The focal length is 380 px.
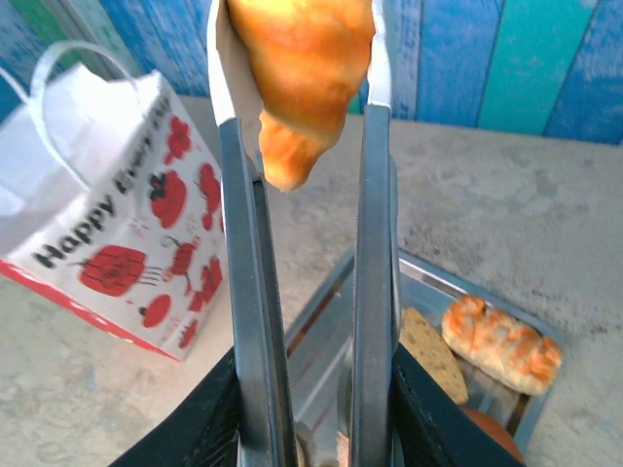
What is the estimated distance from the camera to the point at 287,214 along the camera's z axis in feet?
1.835

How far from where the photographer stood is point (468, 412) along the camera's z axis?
0.348 metres

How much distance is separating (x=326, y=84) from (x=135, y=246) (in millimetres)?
255

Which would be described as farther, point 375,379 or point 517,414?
point 517,414

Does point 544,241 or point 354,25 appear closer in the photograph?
point 354,25

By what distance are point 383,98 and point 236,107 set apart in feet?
0.142

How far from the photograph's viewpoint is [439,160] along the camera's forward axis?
0.562 meters

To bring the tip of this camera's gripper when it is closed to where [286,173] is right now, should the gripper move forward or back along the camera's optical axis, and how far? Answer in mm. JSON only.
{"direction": "forward", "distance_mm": 74}

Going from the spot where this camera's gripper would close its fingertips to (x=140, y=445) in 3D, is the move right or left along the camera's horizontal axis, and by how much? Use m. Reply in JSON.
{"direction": "left", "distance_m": 0.026}

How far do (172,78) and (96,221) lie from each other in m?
0.586

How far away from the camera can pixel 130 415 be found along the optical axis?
17.45 inches

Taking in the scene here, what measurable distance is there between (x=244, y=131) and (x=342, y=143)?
20.45 inches

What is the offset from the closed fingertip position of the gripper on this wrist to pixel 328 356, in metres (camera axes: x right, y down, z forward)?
(0.018, 0.111, 0.342)

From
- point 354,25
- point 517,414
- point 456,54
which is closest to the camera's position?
point 354,25

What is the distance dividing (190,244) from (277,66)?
307 millimetres

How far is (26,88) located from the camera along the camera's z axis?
68.7cm

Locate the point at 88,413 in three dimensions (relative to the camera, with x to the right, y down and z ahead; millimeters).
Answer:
(-269, 219, 454)

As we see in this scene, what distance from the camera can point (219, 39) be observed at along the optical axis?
125mm

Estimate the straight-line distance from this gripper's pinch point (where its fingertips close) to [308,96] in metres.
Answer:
0.100

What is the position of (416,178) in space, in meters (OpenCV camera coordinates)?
(0.151, -0.076, 0.551)

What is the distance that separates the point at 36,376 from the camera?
0.494 metres

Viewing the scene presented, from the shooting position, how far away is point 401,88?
595 mm

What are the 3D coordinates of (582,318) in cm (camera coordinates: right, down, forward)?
(29.3, 9.4, 40.8)

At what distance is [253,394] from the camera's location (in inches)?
2.91

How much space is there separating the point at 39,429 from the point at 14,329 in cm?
16.3

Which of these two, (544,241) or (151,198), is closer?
(151,198)

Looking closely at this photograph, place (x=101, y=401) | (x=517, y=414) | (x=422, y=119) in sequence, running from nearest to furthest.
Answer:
(x=517, y=414), (x=101, y=401), (x=422, y=119)
